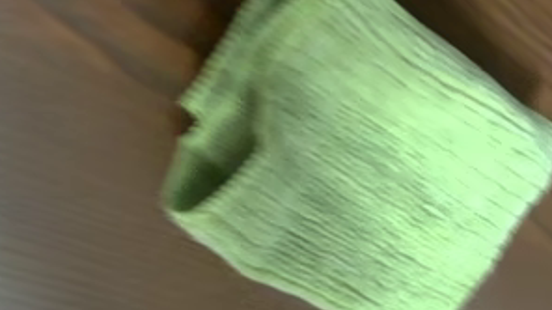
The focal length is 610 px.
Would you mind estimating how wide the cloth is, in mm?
roughly 103 mm
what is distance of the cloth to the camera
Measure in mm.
I'd estimate 220 mm.
